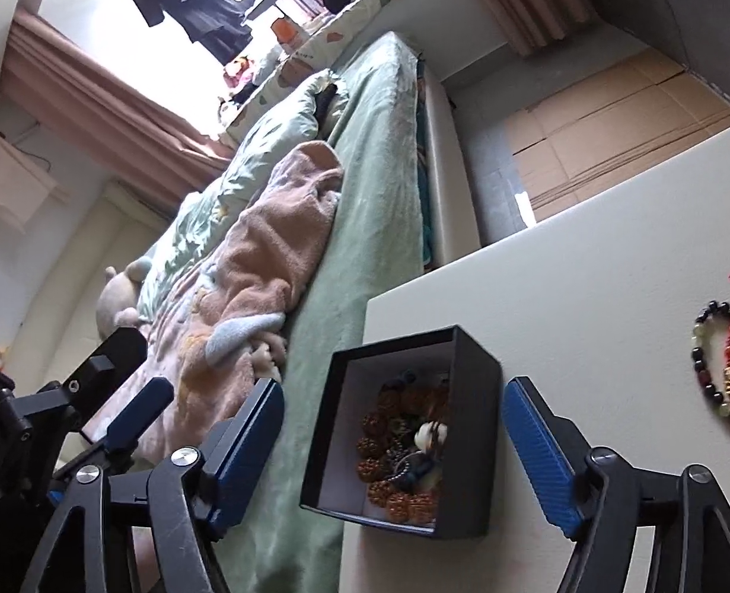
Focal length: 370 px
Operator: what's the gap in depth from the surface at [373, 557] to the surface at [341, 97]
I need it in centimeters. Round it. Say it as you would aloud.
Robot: sixty-five centimetres
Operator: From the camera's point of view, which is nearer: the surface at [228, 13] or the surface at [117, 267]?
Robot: the surface at [228, 13]
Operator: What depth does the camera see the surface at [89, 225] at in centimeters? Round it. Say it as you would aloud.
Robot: one hundred eighty-four centimetres
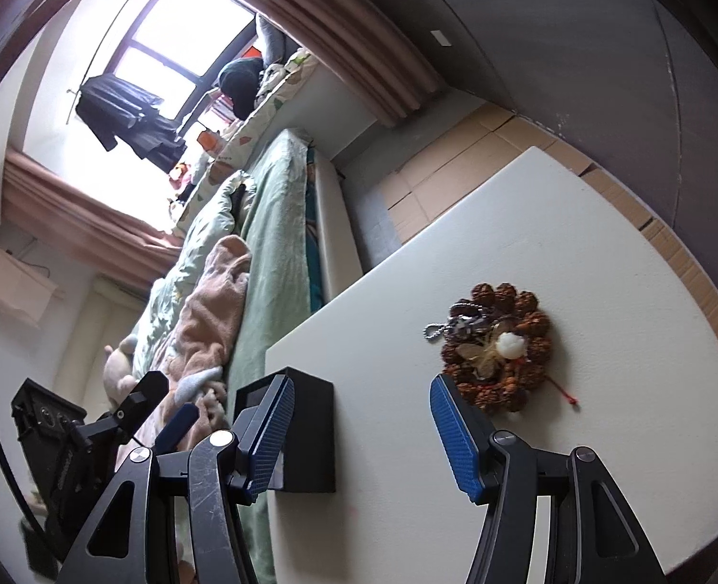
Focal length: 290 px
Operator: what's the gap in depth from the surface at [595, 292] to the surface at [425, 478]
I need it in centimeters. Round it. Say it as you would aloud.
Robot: three centimetres
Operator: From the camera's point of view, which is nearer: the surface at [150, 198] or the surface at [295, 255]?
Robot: the surface at [295, 255]
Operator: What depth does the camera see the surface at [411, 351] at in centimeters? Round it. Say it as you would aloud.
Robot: twenty-five centimetres
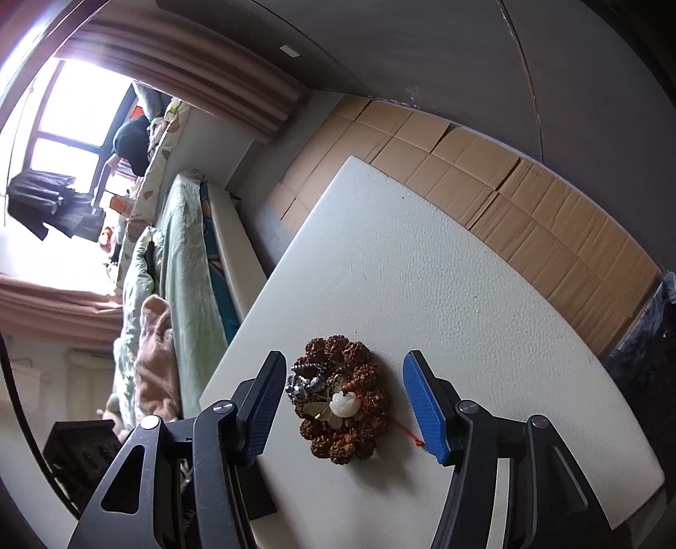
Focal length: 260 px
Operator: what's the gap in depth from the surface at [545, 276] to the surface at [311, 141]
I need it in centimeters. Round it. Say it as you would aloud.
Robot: sixty-seven centimetres
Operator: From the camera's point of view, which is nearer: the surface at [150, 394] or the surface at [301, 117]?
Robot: the surface at [150, 394]
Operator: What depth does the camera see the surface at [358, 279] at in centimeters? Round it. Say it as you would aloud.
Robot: nineteen centimetres
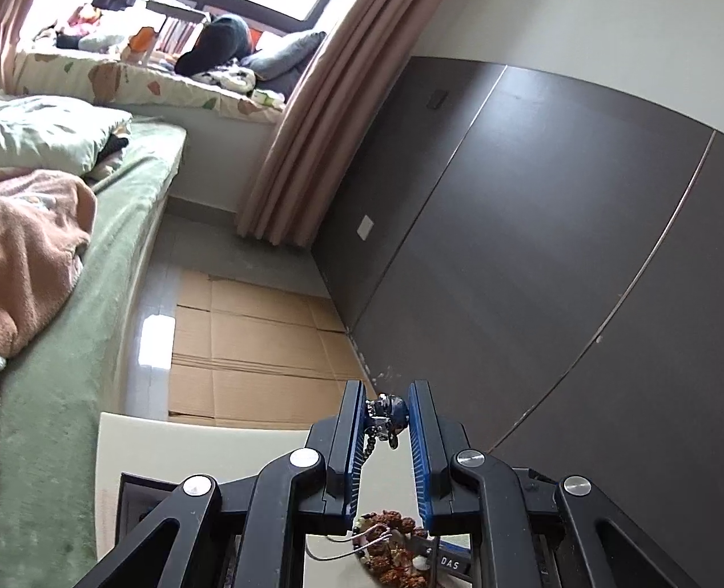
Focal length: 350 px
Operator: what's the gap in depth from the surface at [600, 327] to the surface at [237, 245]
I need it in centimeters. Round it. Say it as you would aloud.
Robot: ninety-nine centimetres
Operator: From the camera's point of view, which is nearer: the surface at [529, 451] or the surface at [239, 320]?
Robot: the surface at [529, 451]
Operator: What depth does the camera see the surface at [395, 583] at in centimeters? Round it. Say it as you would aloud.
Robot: twenty-five centimetres
